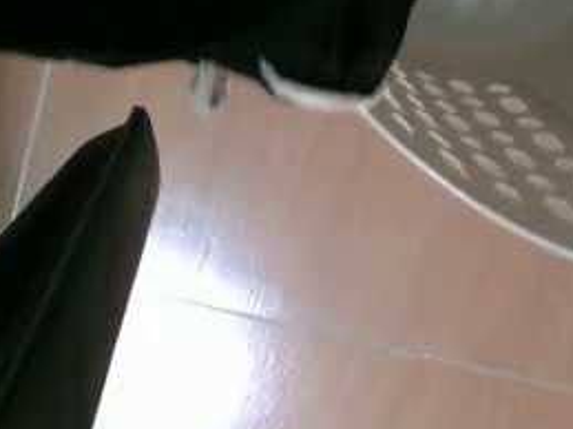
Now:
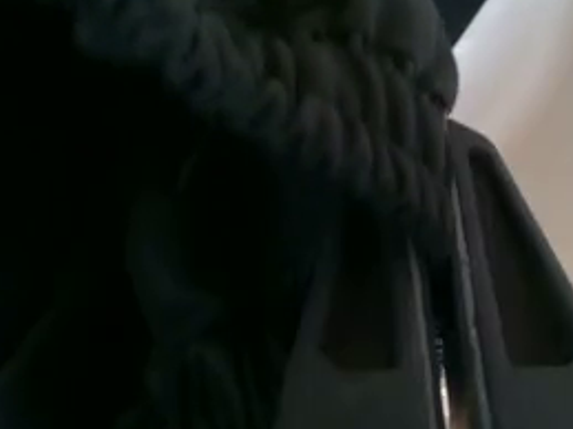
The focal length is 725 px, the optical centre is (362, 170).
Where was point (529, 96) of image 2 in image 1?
out of view
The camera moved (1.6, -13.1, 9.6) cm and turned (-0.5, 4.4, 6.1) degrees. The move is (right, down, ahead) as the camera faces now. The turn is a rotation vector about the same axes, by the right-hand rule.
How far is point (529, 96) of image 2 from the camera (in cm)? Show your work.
Match in image 1: out of view, so can't triangulate
Estimated depth ≈ 51.2 cm
